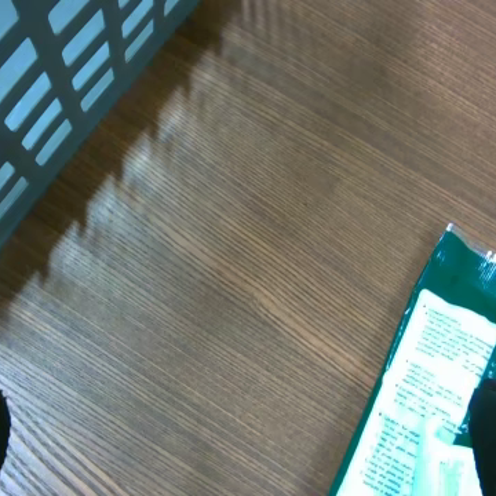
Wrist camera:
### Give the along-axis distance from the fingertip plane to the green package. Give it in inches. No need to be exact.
6 inches

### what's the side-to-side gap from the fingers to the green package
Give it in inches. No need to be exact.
6 inches right

